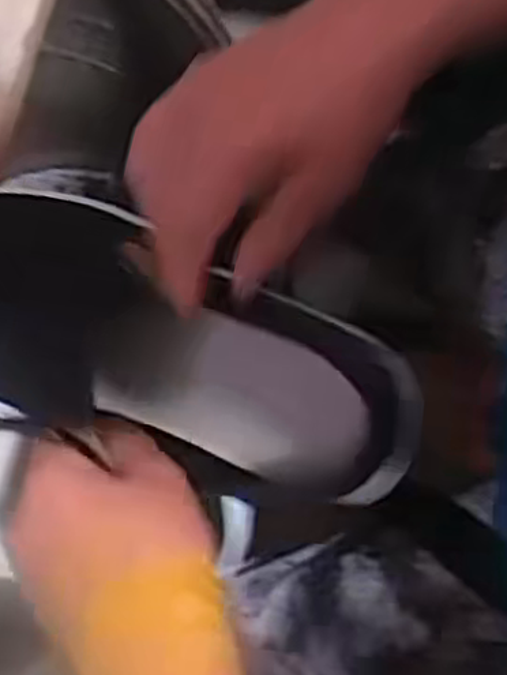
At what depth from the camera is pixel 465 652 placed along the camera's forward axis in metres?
0.519

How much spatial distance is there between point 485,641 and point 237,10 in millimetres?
907

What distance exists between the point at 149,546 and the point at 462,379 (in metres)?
0.308

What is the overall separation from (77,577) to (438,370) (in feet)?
1.056

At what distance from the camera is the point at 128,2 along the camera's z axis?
2.238 ft

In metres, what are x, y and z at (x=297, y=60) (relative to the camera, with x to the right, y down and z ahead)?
(0.016, -0.100, 0.322)

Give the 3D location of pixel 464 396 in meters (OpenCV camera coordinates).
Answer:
(0.134, 0.035, 0.600)

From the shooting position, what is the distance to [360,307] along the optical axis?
0.600 metres

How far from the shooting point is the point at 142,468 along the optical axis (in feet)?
1.213

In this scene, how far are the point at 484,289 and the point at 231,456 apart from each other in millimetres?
246

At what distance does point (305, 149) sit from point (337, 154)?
1.1 cm

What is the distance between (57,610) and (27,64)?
314 millimetres

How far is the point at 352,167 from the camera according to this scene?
32.2 cm

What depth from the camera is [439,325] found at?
0.597m

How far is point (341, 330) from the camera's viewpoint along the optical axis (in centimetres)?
40.7

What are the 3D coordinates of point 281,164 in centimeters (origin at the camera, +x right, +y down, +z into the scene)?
(1.0, -6.1, 32.0)

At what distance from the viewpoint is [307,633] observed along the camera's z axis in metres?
0.569

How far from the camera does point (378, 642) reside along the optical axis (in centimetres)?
54.5
